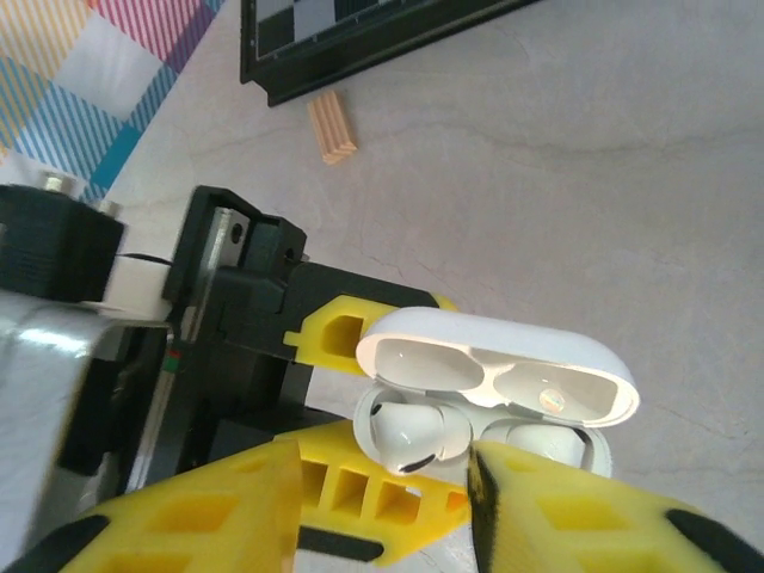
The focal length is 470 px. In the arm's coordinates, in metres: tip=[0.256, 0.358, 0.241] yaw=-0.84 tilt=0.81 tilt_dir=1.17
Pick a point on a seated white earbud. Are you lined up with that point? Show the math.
Seated white earbud: at (412, 433)
Where the gripper would land, going straight down: (408, 458)
Gap right in the image ≈ 0.001 m
Gap up in the image ≈ 0.006 m
Image right, in the arm's axes = (cos(yaw), sin(yaw)) = (cos(-0.84), sin(-0.84)) = (0.667, -0.745)
Image up, in the arm's axes = (-sin(yaw), cos(yaw)) = (0.745, 0.667)
Move = gap right * image right + gap up * image up = 0.001 * (0.667, -0.745) + 0.006 * (0.745, 0.667) = (0.005, 0.003) m
Goal = tip + move = (0.256, 0.358) + (0.005, 0.003) = (0.261, 0.361) m
Distance to move = sqrt(0.005^2 + 0.003^2) = 0.006 m
Lined up (within 0.02 m)? 0.006 < 0.02, so yes
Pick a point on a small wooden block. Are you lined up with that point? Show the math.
Small wooden block: at (332, 127)
Where the gripper would land, going straight down: (408, 458)
Gap right in the image ≈ -0.137 m
Gap up in the image ≈ 0.241 m
Image right, in the arm's axes = (cos(yaw), sin(yaw)) = (cos(-0.84), sin(-0.84)) = (0.667, -0.745)
Image up, in the arm's axes = (-sin(yaw), cos(yaw)) = (0.745, 0.667)
Move = gap right * image right + gap up * image up = -0.137 * (0.667, -0.745) + 0.241 * (0.745, 0.667) = (0.088, 0.263) m
Goal = tip + move = (0.256, 0.358) + (0.088, 0.263) = (0.344, 0.621) m
Distance to move = sqrt(0.088^2 + 0.263^2) = 0.277 m
Lined up (within 0.02 m)? 0.277 >= 0.02, so no
